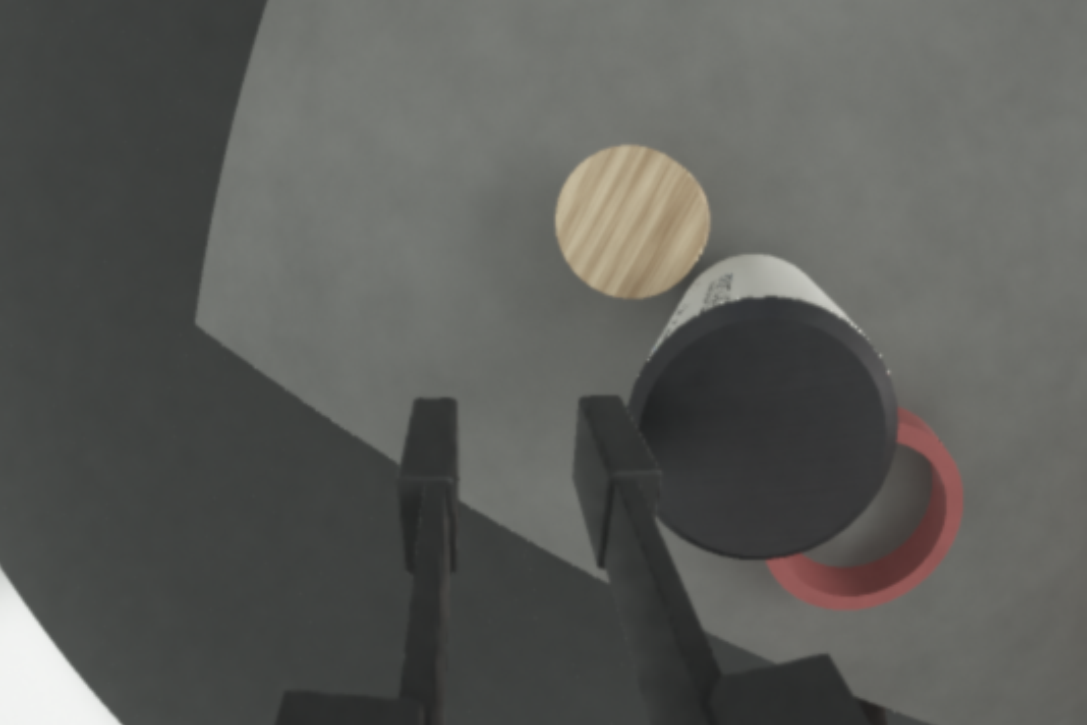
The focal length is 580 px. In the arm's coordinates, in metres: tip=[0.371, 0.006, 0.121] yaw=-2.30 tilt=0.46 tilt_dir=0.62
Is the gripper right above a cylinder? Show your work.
Cylinder: pixel (632, 220)
Going straight down, the gripper lands at: (629, 324)
Error right in the picture ≈ 0.006 m
Error up in the picture ≈ 0.046 m
Picture right, in the arm's axes = (cos(yaw), sin(yaw)) = (cos(-2.30), sin(-2.30)) = (-0.666, -0.746)
Picture up, in the arm's axes = (-sin(yaw), cos(yaw)) = (0.746, -0.666)
Move = error right × picture right + error up × picture up = 0.006 × (-0.666, -0.746) + 0.046 × (0.746, -0.666) = (0.030, -0.035) m
New position = tip + move = (0.371, 0.006) + (0.030, -0.035) = (0.401, -0.029) m
Distance to move = √(0.030² + (-0.035)²) = 0.046 m
Lined up (within 0.02 m)? 0.046 ≥ 0.02, so no
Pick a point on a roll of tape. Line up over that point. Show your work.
Roll of tape: pixel (902, 559)
Going straight down, the gripper lands at: (629, 324)
Error right in the picture ≈ 0.143 m
Error up in the picture ≈ -0.094 m
Picture right, in the arm's axes = (cos(yaw), sin(yaw)) = (cos(-2.30), sin(-2.30)) = (-0.666, -0.746)
Picture up, in the arm's axes = (-sin(yaw), cos(yaw)) = (0.746, -0.666)
Move = error right × picture right + error up × picture up = 0.143 × (-0.666, -0.746) + (-0.094) × (0.746, -0.666) = (-0.165, -0.044) m
New position = tip + move = (0.371, 0.006) + (-0.165, -0.044) = (0.206, -0.038) m
Distance to move = √((-0.165)² + (-0.044)²) = 0.171 m
Lined up before the move (within 0.02 m)? 0.171 ≥ 0.02, so no
